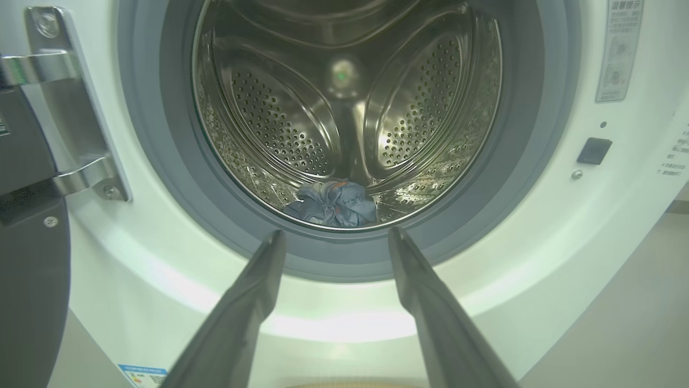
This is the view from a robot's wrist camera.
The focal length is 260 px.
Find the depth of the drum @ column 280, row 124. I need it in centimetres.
That's 53.6 centimetres.
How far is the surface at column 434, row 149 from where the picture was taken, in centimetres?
Maybe 58.1 centimetres.
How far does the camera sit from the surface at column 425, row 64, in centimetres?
That's 49.0 centimetres.
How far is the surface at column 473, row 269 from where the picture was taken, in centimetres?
Its depth is about 28.1 centimetres.
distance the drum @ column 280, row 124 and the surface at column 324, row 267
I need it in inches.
Close to 14.5 inches.
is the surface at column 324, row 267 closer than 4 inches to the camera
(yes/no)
no
